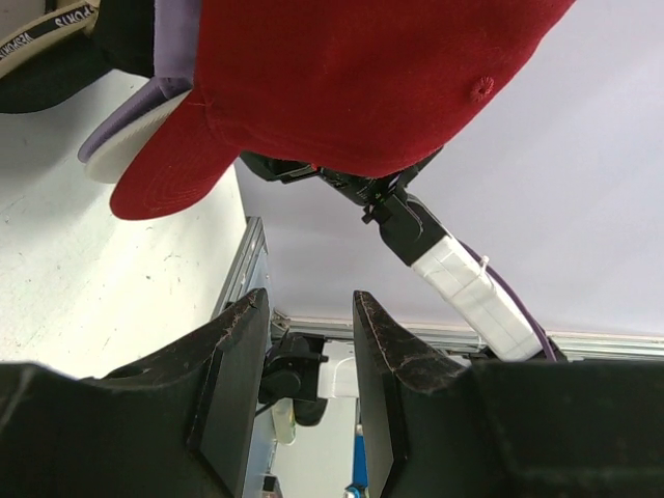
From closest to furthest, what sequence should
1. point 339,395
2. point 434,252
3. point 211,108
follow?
point 211,108
point 434,252
point 339,395

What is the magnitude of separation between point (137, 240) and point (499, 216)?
573 mm

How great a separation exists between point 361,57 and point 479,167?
56.5 centimetres

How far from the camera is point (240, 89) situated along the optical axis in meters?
0.131

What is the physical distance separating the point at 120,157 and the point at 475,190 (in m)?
0.595

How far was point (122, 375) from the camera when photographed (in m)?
0.071

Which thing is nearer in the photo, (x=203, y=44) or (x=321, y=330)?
(x=203, y=44)

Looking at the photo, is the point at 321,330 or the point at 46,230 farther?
the point at 321,330

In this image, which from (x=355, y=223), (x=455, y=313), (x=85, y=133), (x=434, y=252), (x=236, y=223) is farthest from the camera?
(x=455, y=313)

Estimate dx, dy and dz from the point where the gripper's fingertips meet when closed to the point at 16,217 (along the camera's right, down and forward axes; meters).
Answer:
(-0.171, -0.037, 0.082)

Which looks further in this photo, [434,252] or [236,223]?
[236,223]

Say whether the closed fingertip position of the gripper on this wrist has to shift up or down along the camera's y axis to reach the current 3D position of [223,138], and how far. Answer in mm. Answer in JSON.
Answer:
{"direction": "up", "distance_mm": 62}

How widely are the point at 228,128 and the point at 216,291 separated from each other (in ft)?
1.405

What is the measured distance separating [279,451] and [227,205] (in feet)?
2.487

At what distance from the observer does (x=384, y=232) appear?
43.9 centimetres

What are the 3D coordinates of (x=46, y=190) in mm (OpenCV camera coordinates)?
(-174, -39, 252)

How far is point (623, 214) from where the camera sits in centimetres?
66.5

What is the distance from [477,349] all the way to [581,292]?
230 millimetres

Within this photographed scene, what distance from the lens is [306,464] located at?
7.588 feet

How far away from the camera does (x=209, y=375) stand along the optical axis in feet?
0.255

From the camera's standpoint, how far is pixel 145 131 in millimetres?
155

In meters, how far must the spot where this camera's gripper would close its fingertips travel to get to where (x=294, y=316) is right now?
0.781

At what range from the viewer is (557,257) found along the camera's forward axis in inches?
29.12

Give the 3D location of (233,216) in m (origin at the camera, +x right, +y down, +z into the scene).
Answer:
(-0.135, -0.055, 0.612)

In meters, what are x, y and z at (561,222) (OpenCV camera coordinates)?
(0.403, -0.052, 0.686)

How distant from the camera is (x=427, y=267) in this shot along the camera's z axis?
448 millimetres

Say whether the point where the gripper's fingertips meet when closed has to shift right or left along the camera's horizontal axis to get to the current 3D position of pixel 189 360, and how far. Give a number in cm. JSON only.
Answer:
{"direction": "left", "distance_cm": 2.2}
